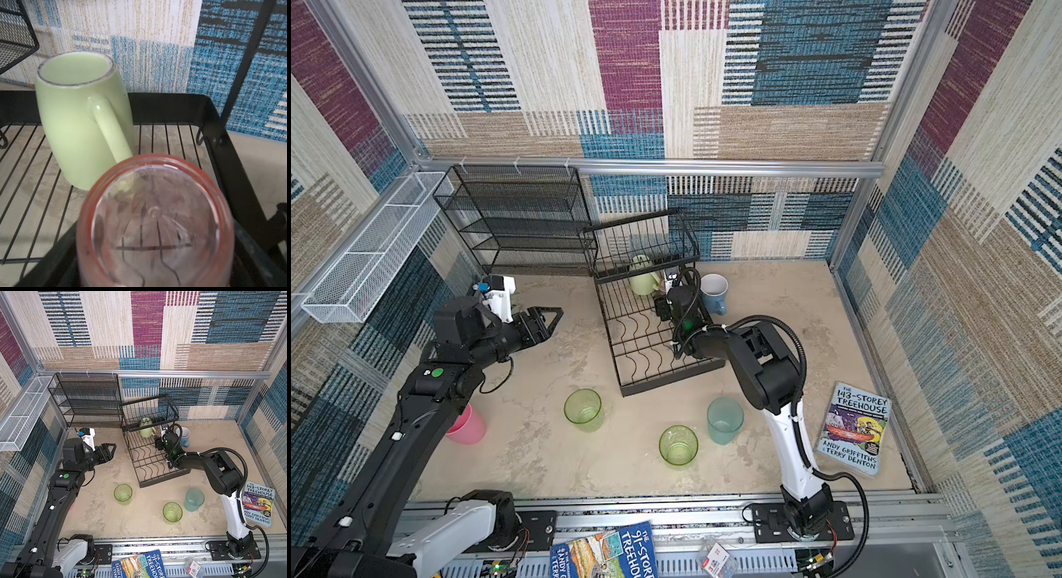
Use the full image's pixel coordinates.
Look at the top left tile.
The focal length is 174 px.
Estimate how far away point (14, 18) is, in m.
0.262
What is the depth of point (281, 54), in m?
0.229
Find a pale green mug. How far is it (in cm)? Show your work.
Location: (74, 128)
Edge pixels: (44, 132), (129, 103)
Apparent span = sqrt((129 - 44)^2 + (132 - 103)^2) = 90 px
Physical span ≈ 7.2 cm
Depth = focal length * physical span / apparent span = 174 * 7.2 / 90 = 13.9 cm
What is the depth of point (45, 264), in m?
0.064
